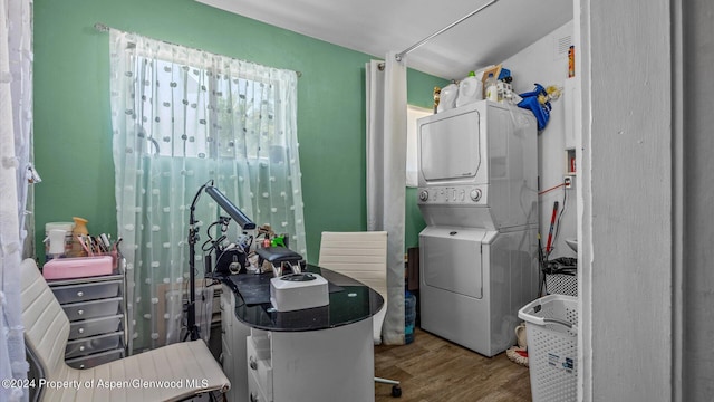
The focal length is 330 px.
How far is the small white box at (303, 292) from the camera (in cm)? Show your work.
Edges: (270, 296), (328, 287)
Real size: about 23.3 cm
Size in the image = sqrt((328 - 270)^2 + (296 - 287)^2) = 59 px
Depth = focal length * real size / size in the image = 330 * 23.3 / 59 = 130.3 cm
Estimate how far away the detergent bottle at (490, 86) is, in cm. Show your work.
Edges: (490, 72), (491, 100)
Real size: about 24.3 cm
Size in the image = sqrt((491 - 490)^2 + (100 - 72)^2) = 28 px
Depth = focal length * real size / size in the image = 330 * 24.3 / 28 = 286.4 cm
